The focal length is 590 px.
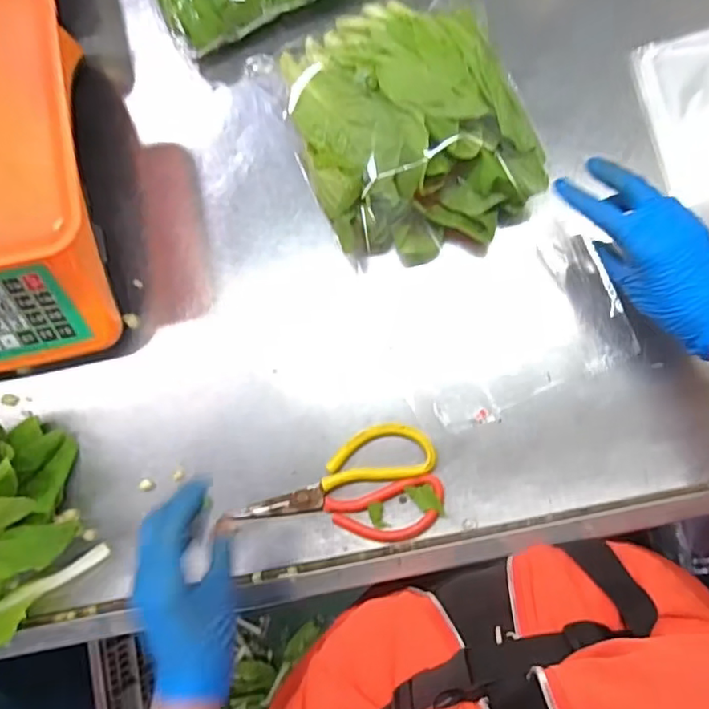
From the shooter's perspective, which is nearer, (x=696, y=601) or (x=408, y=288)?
(x=696, y=601)

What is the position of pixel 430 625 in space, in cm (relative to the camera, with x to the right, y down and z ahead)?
(5.3, 18.3, 38.1)

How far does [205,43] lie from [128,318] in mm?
264

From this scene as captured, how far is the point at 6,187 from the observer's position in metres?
0.482

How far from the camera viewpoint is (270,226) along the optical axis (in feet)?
1.869

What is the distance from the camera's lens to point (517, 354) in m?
0.521

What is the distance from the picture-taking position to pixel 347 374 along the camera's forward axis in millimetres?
540

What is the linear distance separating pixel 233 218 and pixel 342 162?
0.135 meters

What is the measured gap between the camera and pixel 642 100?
531 mm

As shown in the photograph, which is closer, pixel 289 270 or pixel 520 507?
pixel 520 507

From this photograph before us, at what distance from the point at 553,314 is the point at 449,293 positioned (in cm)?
9.9

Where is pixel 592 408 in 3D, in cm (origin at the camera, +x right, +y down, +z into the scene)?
(21.0, 4.8, 49.2)

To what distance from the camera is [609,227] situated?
424mm

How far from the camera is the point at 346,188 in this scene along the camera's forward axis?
0.494m

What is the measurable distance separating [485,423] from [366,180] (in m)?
0.225

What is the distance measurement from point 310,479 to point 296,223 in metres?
0.236

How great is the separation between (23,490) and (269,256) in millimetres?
295

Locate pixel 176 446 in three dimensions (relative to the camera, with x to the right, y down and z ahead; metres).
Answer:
(-0.156, 0.085, 0.550)

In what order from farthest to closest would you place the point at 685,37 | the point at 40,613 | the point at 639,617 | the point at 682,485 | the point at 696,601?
the point at 685,37 → the point at 40,613 → the point at 682,485 → the point at 696,601 → the point at 639,617

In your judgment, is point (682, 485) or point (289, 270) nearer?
point (682, 485)

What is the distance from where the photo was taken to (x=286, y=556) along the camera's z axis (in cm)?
51.9

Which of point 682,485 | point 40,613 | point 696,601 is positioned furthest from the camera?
point 40,613

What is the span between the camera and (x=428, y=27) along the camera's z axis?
502 mm
